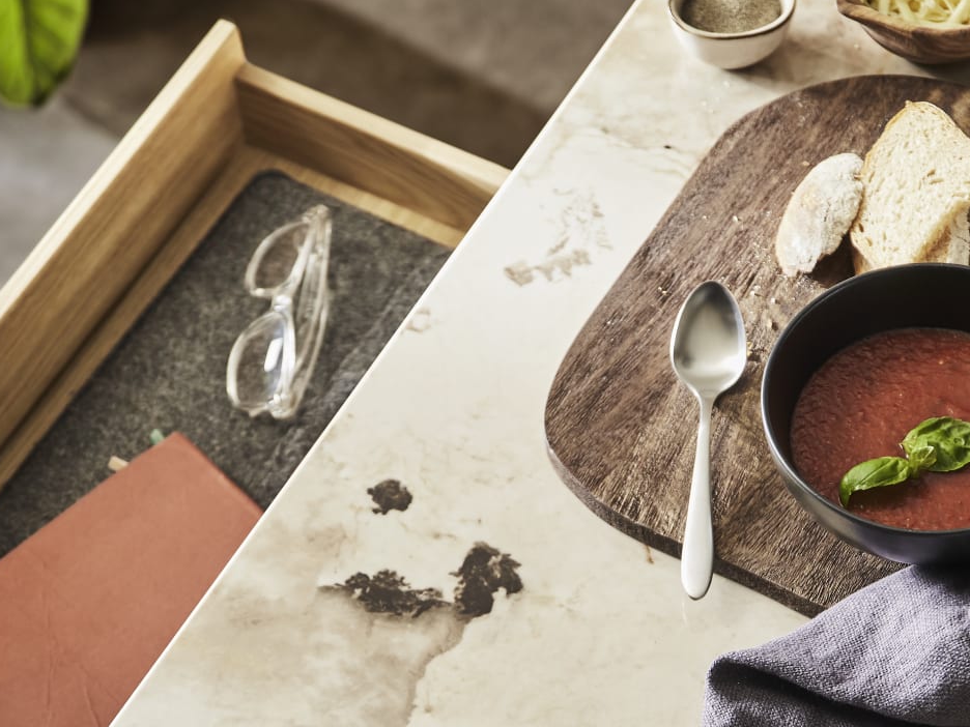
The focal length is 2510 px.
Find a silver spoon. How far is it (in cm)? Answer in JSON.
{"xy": [707, 379], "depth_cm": 125.8}
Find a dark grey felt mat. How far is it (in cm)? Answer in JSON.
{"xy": [165, 403], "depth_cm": 149.0}
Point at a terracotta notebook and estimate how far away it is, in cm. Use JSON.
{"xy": [72, 619], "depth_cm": 136.4}
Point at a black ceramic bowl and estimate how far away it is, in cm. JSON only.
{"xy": [953, 312], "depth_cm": 122.0}
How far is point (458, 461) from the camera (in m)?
1.25
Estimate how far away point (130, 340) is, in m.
1.51
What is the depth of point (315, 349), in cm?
149.1
